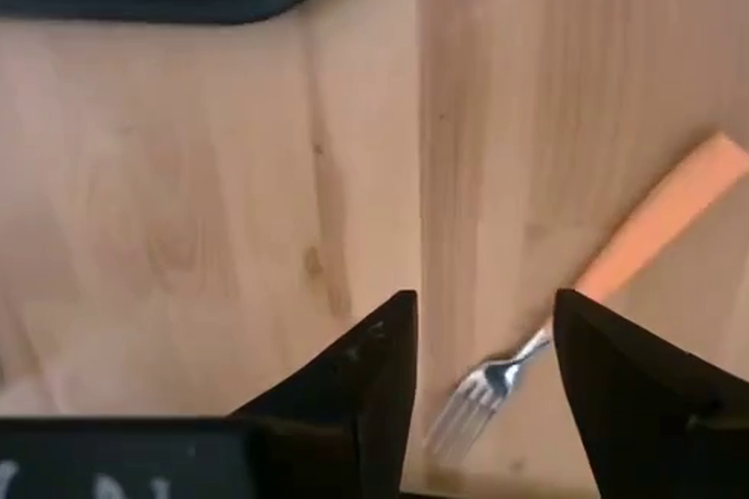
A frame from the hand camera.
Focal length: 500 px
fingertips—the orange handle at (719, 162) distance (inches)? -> 5.7 in
